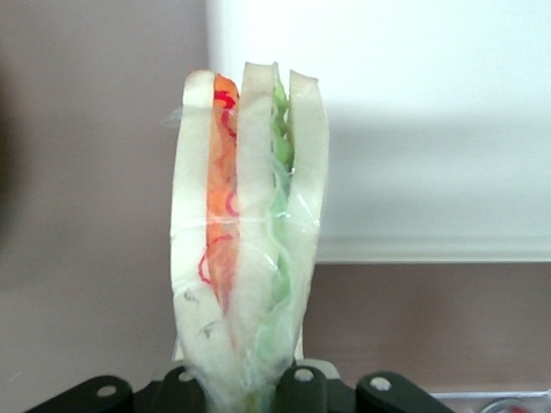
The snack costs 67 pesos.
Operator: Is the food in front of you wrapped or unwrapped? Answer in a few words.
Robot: Wrapped in clear plastic.
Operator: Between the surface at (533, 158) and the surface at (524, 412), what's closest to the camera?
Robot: The surface at (533, 158)
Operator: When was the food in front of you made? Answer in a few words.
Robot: Can't tell from the photo.
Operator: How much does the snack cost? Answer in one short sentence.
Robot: The snack costs 67 pesos.
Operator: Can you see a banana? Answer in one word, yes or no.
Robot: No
